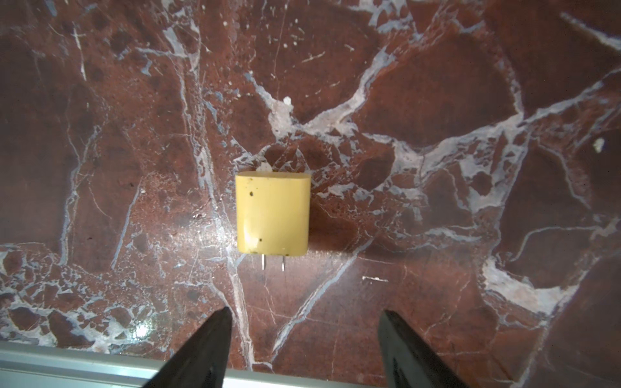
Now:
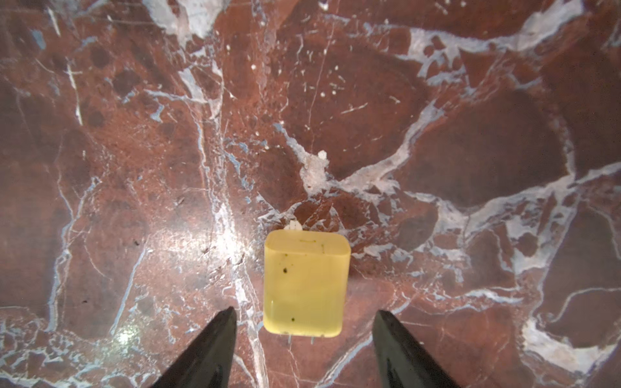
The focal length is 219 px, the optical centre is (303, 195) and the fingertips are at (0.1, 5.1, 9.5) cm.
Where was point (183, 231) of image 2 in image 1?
[170, 173]
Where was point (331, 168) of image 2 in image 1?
[295, 113]
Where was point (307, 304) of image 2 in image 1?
[272, 225]
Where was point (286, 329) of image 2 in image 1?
[255, 249]
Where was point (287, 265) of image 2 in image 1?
[252, 189]
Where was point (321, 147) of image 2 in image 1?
[286, 93]
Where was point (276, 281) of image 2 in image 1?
[244, 204]
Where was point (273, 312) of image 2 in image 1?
[241, 232]
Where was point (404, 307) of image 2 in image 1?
[367, 245]
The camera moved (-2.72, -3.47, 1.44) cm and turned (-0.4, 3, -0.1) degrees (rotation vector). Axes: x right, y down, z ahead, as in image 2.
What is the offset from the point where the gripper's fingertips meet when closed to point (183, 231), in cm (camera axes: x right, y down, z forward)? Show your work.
In image 1: (170, 173)
Lens distortion: small
With the camera's turn undone = (170, 173) rotated by (0.4, -3, 0.1) degrees = (154, 170)
Shift in y = 170 - 231 = -61 px
Pixels from centre = 170 - 195 = -25 px
Depth = (focal length * move down - pixels from centre * move ahead) / shift = (219 * (-3.47) - (-25) * 1.44) / (-61) = (-759.93 - (-36)) / (-61) = -723.93 / (-61) = 11.9 cm
Right of the camera ≈ -6.5 cm
Down from the camera ≈ 1.8 cm
Offset = (right, down, depth) - fingertips = (-6.5, 1.8, 11.9) - (0.1, 5.1, 9.5) = (-6.6, -3.3, 2.4) cm
Would the fingertips close on that exact spot? no
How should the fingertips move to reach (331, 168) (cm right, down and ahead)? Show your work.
In image 1: (295, 113)
Lens distortion: small
With the camera's turn undone = (295, 113) rotated by (0.4, -3, 0.1) degrees = (284, 111)
Shift in y = 111 - 168 = -57 px
Pixels from centre = 111 - 195 = -84 px
Depth = (focal length * move down - pixels from centre * move ahead) / shift = (219 * (-3.47) - (-84) * 1.44) / (-57) = (-759.93 - (-120.96)) / (-57) = -638.97 / (-57) = 11.2 cm
Right of the camera = (x - centre x) * depth / focal length = (331 - 303) * 11.2 / 219 = 1.4 cm
Down from the camera = (y - centre y) * depth / focal length = (168 - 195) * 11.2 / 219 = -1.4 cm
Offset = (right, down, depth) - fingertips = (1.4, -1.4, 11.2) - (0.1, 5.1, 9.5) = (1.3, -6.5, 1.7) cm
Would the fingertips close on that exact spot? no
